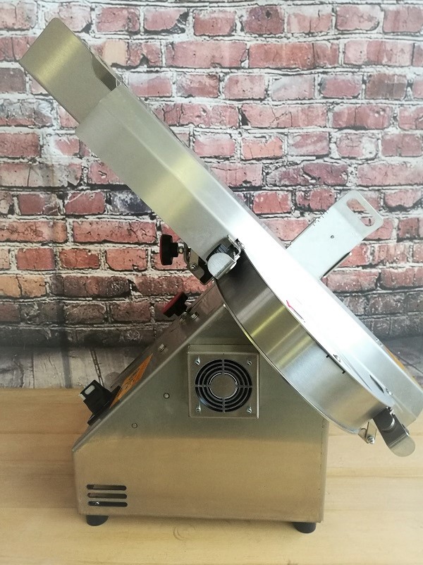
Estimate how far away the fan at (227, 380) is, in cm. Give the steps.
Edges: (188, 384), (258, 384)
Physical size ≈ 10.1 cm
Apparent size = 258 - 188 = 70 px
Focal length ≈ 440 px
Depth = focal length · physical size / apparent size = 440 · 10.1 / 70 = 63.5 cm
